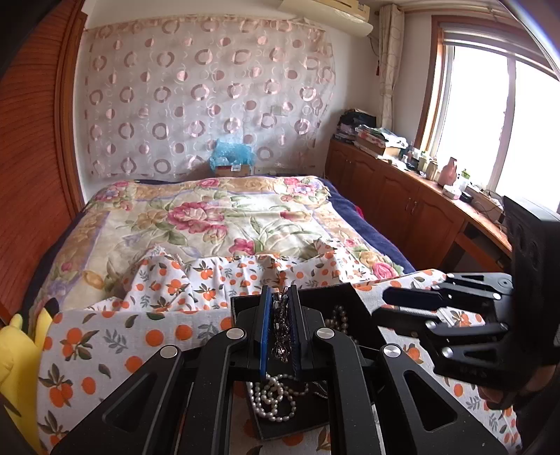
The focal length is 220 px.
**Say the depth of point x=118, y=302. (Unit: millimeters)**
419 mm.

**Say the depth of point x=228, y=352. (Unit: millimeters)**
69 mm.

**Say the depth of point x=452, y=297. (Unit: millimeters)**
134 mm.

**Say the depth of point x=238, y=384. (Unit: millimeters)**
167 mm.

